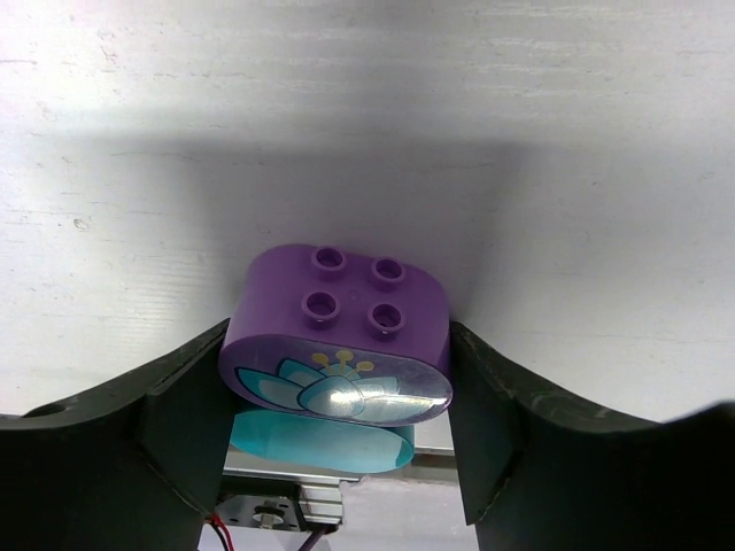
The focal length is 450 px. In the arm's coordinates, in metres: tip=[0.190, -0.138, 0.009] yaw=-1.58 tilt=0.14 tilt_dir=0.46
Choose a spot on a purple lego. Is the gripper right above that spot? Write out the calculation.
Purple lego: pixel (338, 333)
Where the gripper would land: (342, 330)
Error right in the image ≈ 0.002 m
Error up in the image ≈ 0.032 m
Image right, in the arm's axes = (cos(yaw), sin(yaw)) = (cos(-1.58), sin(-1.58)) = (-0.009, -1.000)
Image up, in the arm's axes = (-sin(yaw), cos(yaw)) = (1.000, -0.009)
Move = error right × image right + error up × image up = 0.002 × (-0.009, -1.000) + 0.032 × (1.000, -0.009) = (0.032, -0.002) m
Goal = tip + move = (0.190, -0.138) + (0.032, -0.002) = (0.222, -0.140) m
Length of the move = √(0.032² + (-0.002)²) = 0.032 m
Lined up (within 0.02 m)? 0.032 ≥ 0.02, so no
